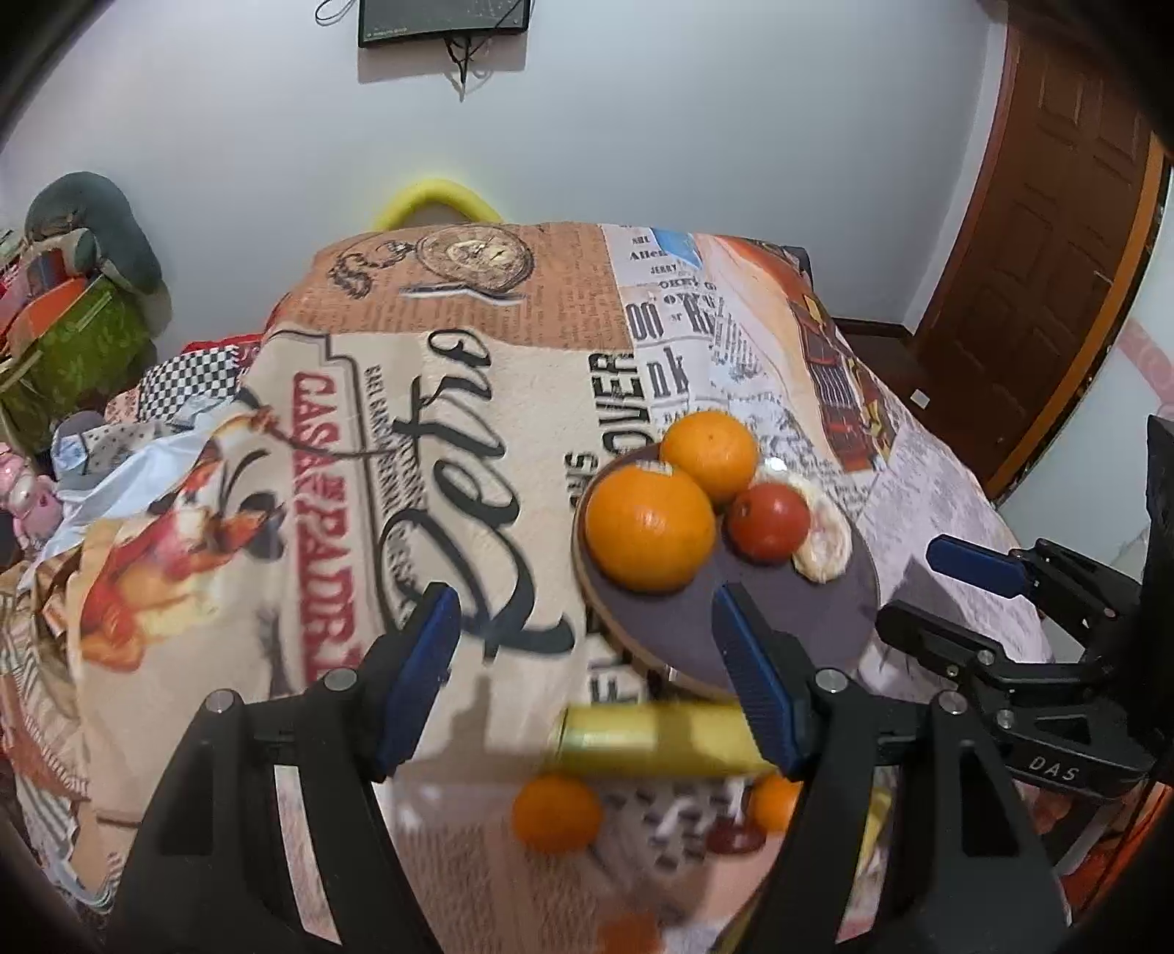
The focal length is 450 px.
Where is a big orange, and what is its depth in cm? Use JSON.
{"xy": [650, 525], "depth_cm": 20.9}
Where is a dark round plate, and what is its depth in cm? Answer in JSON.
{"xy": [666, 634], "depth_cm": 20.9}
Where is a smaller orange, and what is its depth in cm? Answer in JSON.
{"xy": [556, 816], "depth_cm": 14.0}
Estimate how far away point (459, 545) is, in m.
0.246
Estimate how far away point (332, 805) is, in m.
0.043
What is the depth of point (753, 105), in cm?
93.0
